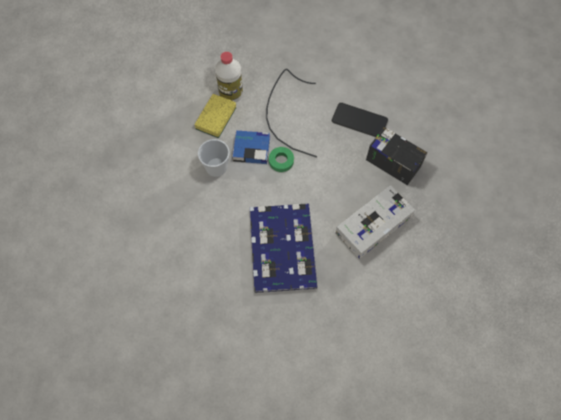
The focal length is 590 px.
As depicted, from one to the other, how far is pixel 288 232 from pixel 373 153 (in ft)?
0.97

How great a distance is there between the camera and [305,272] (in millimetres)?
1392

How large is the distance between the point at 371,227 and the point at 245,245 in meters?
0.30

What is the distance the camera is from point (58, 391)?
1.29m

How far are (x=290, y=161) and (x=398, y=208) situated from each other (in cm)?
29.6

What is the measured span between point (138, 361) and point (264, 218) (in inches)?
17.41

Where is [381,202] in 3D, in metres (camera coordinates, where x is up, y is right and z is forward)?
(0.019, 0.244, 1.438)

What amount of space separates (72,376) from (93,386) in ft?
0.18

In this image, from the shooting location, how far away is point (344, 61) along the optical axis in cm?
166.5

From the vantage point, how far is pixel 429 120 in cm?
158.4

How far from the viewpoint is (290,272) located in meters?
1.39

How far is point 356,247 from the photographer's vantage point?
1.39 m

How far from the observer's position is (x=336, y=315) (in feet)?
4.47

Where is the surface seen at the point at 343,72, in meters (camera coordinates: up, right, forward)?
(0.383, 0.176, 1.648)

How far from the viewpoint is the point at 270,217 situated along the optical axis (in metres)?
1.45

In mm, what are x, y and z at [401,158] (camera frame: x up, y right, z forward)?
(125, 297, 1447)

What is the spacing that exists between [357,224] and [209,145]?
1.372 ft

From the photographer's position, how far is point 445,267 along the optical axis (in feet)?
4.63
